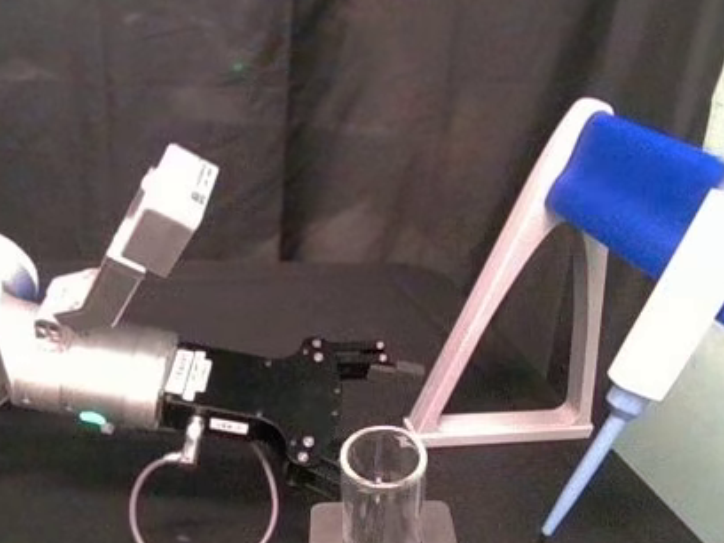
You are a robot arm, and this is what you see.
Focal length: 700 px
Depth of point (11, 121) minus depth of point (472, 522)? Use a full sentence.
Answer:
Point (11, 121) is more remote from the camera than point (472, 522) by 0.212 meters.
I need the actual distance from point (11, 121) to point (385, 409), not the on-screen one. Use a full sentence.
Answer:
Going straight from point (11, 121) to point (385, 409) covers 0.481 meters.
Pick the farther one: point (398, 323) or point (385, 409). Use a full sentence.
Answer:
Of point (398, 323) and point (385, 409), the more distant from the viewpoint is point (398, 323).
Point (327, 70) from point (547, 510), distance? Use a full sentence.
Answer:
A straight line from point (327, 70) to point (547, 510) would be 0.508 meters long.
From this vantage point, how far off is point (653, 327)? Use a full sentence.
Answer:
The estimated depth of point (653, 327) from the camera is 0.344 meters.
